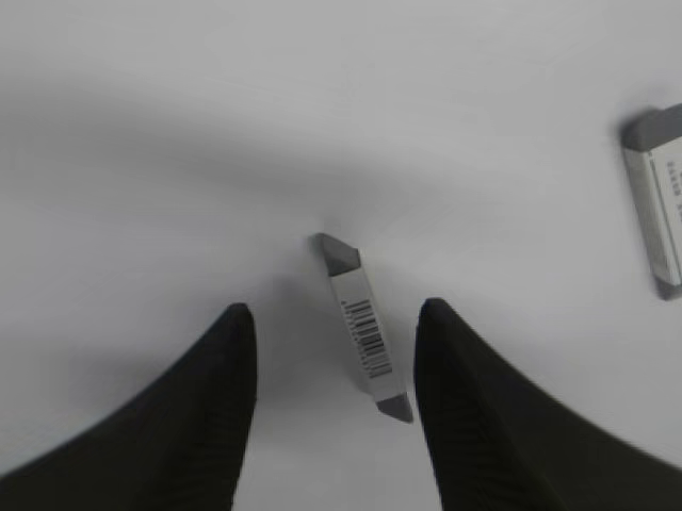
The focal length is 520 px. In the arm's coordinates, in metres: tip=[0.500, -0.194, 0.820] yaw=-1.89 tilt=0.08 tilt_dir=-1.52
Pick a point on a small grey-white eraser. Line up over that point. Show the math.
Small grey-white eraser: at (360, 326)
Going straight down, the gripper lands at: (328, 288)
Error right in the picture ≈ 0.009 m
Error up in the picture ≈ -0.013 m
Picture right, in the arm's axes = (cos(yaw), sin(yaw)) = (cos(-1.89), sin(-1.89)) = (-0.314, -0.949)
Picture up, in the arm's axes = (-sin(yaw), cos(yaw)) = (0.949, -0.314)
Move = error right × picture right + error up × picture up = 0.009 × (-0.314, -0.949) + (-0.013) × (0.949, -0.314) = (-0.015, -0.004) m
New position = tip + move = (0.500, -0.194) + (-0.015, -0.004) = (0.485, -0.198) m
Length of the move = √((-0.015)² + (-0.004)²) = 0.016 m
Lined up to begin with (within 0.02 m)? 0.016 < 0.02, so yes
